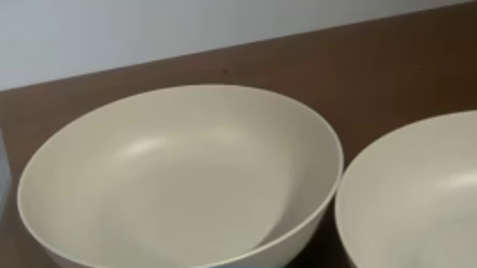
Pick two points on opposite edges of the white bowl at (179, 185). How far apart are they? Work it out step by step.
Real size ~ 19.7 cm
Opposite edges: (20, 208), (341, 161)
Size in the image = sqrt((341 - 20)**2 + (208 - 161)**2) = 324 px
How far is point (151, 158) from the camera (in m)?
0.45
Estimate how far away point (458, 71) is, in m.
0.50
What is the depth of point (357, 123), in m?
0.46
